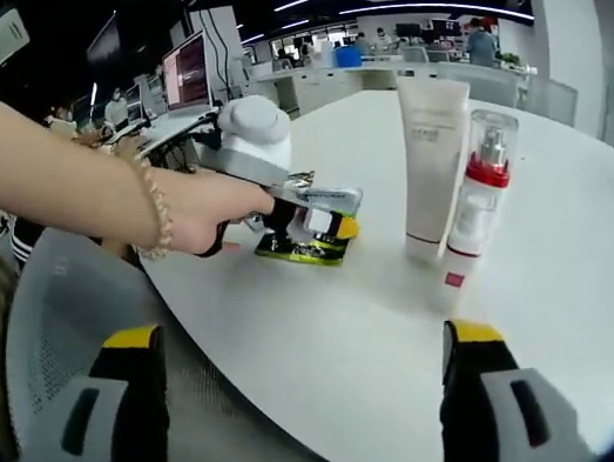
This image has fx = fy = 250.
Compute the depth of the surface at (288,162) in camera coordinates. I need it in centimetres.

22.7

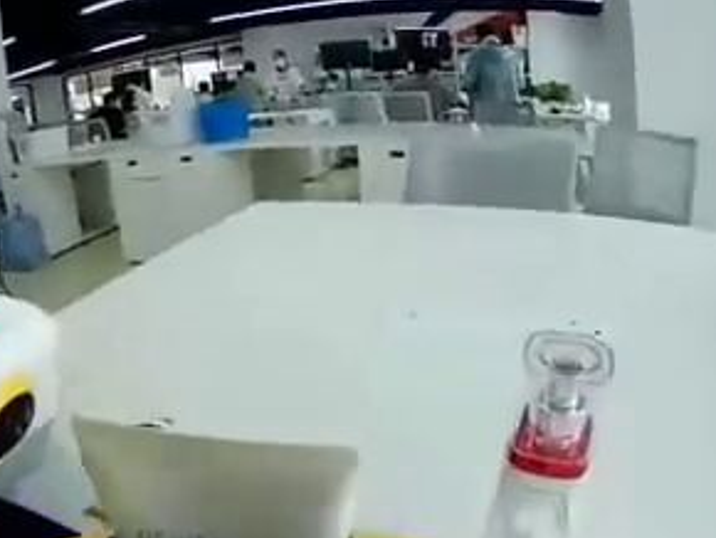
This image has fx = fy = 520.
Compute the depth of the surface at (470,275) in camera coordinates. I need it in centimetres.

74.3

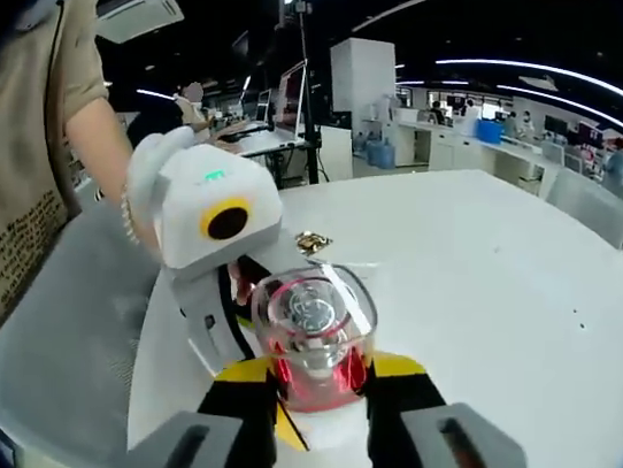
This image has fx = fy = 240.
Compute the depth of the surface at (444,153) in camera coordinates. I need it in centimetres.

247.5

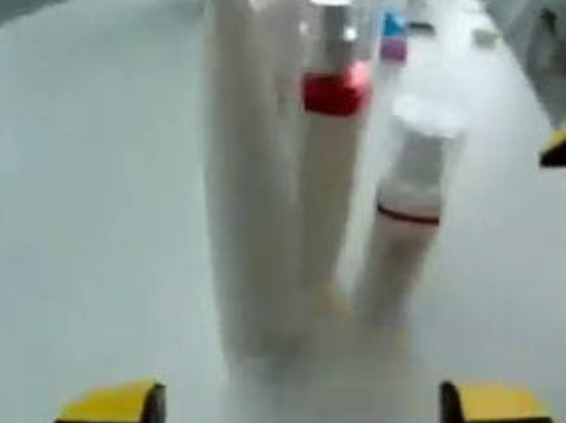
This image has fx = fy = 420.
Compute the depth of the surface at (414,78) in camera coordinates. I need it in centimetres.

53.5

